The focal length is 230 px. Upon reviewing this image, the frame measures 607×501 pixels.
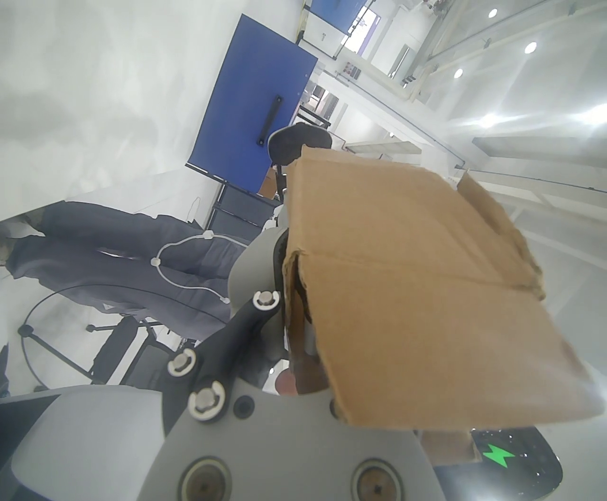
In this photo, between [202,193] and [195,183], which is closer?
[195,183]

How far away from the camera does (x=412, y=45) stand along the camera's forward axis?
5252 millimetres

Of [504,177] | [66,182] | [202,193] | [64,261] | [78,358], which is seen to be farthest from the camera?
[504,177]

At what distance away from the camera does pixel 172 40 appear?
0.948 feet

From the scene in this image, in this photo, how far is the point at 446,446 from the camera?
0.07 m

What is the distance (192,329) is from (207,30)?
0.83 m

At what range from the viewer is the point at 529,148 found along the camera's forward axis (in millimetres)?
4193

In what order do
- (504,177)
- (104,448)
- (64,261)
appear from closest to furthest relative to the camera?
(104,448) → (64,261) → (504,177)

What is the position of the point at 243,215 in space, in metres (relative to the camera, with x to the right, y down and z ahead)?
(-0.931, -0.632, 4.128)

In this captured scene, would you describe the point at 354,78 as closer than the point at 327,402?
No

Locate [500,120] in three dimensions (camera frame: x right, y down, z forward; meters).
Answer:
(4.260, -2.688, 4.377)

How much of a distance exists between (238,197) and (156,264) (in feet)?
11.07

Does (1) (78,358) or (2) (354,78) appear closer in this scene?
(1) (78,358)

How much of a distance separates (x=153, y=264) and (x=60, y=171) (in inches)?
26.43

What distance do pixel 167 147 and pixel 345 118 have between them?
23.821ft

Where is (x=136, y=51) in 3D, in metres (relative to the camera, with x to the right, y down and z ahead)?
(-0.179, -0.224, 0.236)

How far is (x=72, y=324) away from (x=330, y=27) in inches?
237.57

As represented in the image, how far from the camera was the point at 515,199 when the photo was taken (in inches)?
188.23

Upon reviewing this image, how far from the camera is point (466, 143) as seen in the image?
552.8cm

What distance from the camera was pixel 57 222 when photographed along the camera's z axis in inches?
31.35

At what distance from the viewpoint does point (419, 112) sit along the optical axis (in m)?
5.37

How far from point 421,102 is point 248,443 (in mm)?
7483

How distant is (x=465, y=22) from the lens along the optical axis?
4.10 meters
